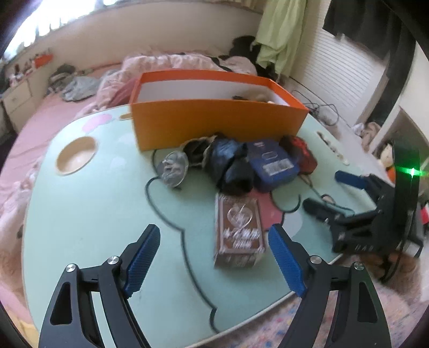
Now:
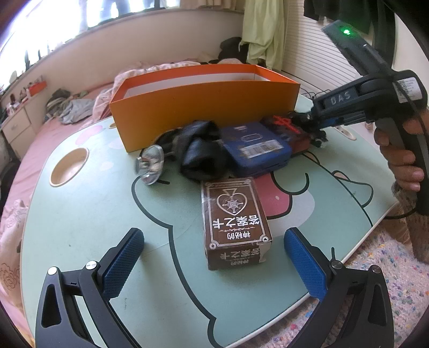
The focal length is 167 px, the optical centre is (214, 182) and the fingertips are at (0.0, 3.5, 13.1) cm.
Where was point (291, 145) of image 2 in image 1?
[301, 166]
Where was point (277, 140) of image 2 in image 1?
[289, 160]
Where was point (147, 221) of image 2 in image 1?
[161, 222]
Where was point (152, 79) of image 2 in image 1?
[169, 77]
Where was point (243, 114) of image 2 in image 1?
[259, 130]
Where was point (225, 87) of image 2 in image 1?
[248, 107]
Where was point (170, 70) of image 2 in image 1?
[190, 71]
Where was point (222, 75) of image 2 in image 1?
[238, 85]
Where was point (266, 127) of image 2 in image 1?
[281, 146]
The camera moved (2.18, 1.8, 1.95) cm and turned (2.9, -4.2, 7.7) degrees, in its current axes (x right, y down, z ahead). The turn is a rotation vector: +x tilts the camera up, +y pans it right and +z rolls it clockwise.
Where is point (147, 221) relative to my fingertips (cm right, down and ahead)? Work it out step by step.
In image 1: (161, 222)
Lens distortion: small
Corrected for the turn = (161, 222) rotated by (-2.9, 4.2, -7.7) degrees = (180, 236)
Disparity in x = 180 - 147 = 33 px
Pixels from centre = 180 - 214 = -34 px
Depth = (focal length * move right - pixels from centre * move ahead) / disparity = (167 * 2.18 - (-34) * 1.95) / 33 = (364.06 - (-66.3)) / 33 = 430.36 / 33 = 13.0 cm
Right of the camera ≈ -5.6 cm
Down from the camera ≈ 3.3 cm
Offset = (right, down, depth) - fingertips = (-5.6, 3.3, 13.0) - (0.0, 3.5, 13.1) = (-5.6, -0.2, -0.1) cm
Between the fingers? no
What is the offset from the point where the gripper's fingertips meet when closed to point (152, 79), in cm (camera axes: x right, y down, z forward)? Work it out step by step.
In image 1: (169, 77)
Lens distortion: too large to triangulate
Depth by eye ≈ 22.1 cm
Right of the camera ≈ -10.2 cm
Down from the camera ≈ -16.9 cm
Offset = (right, down, depth) - fingertips = (-10.2, -16.9, 22.1) - (0.0, 3.5, 13.1) = (-10.2, -20.4, 9.0) cm
Between the fingers? no
